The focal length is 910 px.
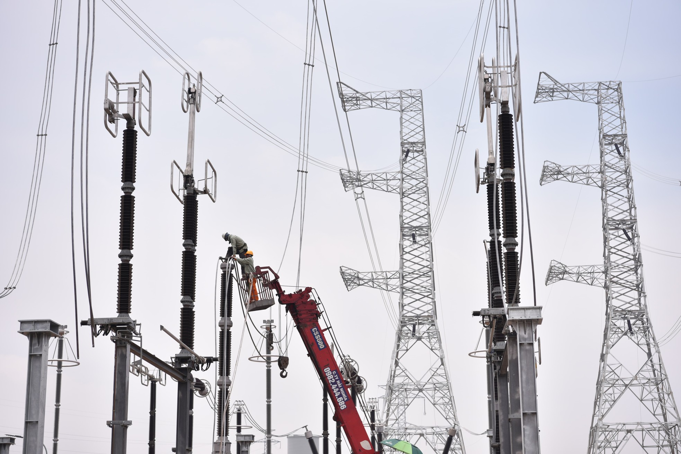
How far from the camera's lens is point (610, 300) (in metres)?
41.8

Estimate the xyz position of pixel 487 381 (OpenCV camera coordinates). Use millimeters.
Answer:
(4466, 4687, 27656)

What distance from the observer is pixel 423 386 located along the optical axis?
37.3m

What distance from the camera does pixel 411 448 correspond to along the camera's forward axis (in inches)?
754

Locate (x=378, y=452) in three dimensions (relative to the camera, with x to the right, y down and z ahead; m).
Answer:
(0.87, 5.20, 20.97)

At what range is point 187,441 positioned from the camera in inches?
883

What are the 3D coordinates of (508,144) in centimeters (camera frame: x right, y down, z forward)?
(329, -162, 1783)

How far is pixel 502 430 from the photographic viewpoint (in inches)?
777

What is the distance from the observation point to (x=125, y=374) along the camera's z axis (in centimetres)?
1789

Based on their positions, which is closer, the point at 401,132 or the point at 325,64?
the point at 325,64

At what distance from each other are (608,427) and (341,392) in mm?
23568

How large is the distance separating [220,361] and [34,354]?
436 inches

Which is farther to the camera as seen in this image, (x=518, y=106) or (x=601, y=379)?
(x=601, y=379)

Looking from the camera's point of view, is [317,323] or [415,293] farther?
[415,293]

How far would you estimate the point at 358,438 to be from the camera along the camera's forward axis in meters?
20.8

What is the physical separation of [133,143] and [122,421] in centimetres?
600

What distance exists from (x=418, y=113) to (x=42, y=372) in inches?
1140

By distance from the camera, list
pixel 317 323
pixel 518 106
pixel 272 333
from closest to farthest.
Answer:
1. pixel 518 106
2. pixel 317 323
3. pixel 272 333

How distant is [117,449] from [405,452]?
20.6ft

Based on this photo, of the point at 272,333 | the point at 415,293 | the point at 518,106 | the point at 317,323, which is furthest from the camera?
the point at 415,293

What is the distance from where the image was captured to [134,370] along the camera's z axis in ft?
65.7

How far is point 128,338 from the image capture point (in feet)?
59.5

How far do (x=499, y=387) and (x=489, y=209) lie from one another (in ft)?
15.4
